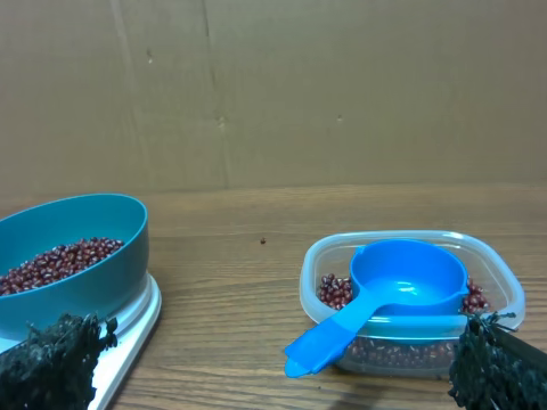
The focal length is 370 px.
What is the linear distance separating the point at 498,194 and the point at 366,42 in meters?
0.30

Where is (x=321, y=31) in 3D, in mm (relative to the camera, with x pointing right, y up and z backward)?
(69, 249, -524)

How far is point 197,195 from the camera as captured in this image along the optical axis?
63.7cm

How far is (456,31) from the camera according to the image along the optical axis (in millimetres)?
500

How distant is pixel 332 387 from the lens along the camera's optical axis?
28.2cm

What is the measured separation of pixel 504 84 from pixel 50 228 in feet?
2.01

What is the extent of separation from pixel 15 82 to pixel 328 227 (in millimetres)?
566

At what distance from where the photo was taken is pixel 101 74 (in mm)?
593

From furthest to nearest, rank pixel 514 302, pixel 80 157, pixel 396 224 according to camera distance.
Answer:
pixel 80 157 → pixel 396 224 → pixel 514 302

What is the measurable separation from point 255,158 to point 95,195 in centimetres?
28.8

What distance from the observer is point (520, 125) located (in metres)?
0.54

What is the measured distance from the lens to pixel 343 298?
32.4 cm

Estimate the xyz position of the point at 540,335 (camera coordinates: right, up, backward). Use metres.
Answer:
(0.226, -0.110, -0.305)

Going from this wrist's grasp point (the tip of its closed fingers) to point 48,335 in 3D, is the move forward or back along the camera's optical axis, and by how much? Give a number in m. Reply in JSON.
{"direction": "back", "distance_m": 0.017}

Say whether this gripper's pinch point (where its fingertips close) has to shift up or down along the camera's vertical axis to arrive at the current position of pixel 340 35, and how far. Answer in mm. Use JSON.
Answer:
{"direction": "up", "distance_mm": 276}

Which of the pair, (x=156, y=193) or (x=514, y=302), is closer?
(x=514, y=302)

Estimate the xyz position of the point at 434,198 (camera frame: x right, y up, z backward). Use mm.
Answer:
(242, 9, -547)

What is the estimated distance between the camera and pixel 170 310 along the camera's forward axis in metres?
0.38

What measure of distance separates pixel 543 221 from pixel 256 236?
369 millimetres

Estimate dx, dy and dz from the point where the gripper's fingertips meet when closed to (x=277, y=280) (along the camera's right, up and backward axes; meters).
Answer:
(0.003, -0.049, -0.313)

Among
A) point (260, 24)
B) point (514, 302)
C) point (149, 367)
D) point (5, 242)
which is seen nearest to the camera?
point (514, 302)

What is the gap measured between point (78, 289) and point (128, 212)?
122 mm

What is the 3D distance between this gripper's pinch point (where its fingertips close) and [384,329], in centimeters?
17.1

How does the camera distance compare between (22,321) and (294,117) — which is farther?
(294,117)

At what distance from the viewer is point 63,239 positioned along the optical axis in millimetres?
398

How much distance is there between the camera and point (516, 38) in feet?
1.61
